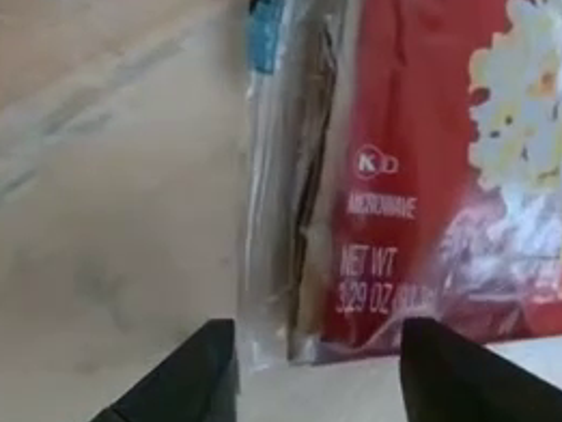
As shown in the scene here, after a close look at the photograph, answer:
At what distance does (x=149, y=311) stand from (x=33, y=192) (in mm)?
27

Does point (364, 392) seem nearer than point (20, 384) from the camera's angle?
No

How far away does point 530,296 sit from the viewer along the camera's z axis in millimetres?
135

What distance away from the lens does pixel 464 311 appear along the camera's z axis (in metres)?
0.129

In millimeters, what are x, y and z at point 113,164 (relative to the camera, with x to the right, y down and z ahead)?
(-25, -7, 104)

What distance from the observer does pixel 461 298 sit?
0.418 feet

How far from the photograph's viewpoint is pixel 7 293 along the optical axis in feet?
0.336

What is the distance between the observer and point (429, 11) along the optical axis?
0.108 m

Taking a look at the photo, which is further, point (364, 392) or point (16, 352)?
point (364, 392)

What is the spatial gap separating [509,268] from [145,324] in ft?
0.220

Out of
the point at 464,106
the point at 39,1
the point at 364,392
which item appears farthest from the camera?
the point at 364,392

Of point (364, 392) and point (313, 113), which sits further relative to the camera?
point (364, 392)

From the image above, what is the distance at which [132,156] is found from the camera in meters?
0.105

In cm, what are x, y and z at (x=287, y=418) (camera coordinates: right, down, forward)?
(0.1, 3.9, 13.2)

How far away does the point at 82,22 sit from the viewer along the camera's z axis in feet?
0.319

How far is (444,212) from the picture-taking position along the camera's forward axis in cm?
11.9

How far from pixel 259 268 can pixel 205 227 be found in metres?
0.012

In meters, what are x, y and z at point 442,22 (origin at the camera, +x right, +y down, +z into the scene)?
(0.025, -0.029, 0.109)

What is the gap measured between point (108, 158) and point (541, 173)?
7.5cm

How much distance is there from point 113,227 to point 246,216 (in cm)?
2.2

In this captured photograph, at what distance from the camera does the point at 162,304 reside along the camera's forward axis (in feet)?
0.374

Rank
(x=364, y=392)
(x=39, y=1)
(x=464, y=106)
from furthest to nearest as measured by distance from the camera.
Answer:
1. (x=364, y=392)
2. (x=464, y=106)
3. (x=39, y=1)

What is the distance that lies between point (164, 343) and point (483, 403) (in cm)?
5.7
